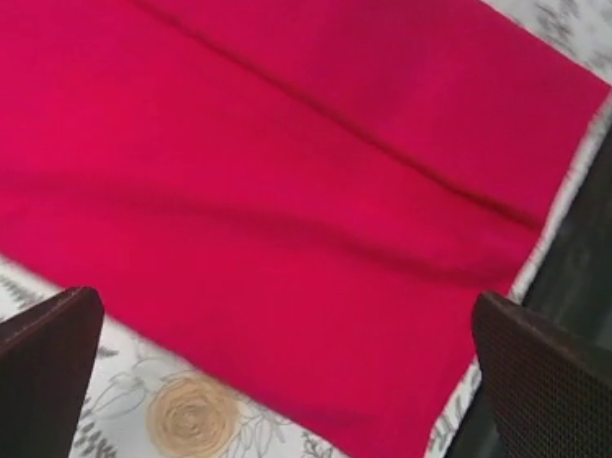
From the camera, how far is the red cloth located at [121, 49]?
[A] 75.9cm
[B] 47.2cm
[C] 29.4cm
C
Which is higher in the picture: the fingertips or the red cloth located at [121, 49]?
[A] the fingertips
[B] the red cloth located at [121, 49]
B
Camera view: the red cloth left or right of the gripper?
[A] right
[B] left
B
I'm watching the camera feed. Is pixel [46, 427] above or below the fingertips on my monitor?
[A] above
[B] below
B
